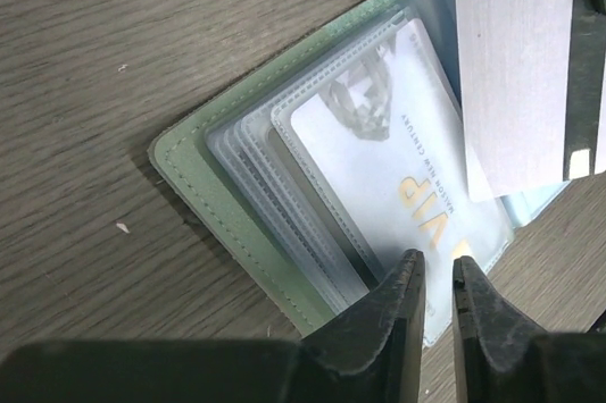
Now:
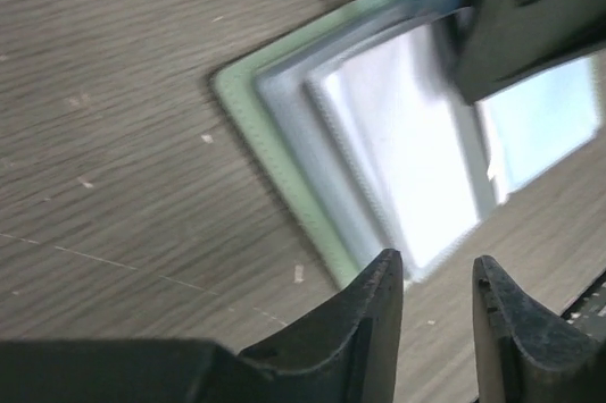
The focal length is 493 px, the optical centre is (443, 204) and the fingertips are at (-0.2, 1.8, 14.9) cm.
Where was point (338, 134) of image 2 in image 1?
[314, 178]
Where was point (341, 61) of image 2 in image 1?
[311, 93]
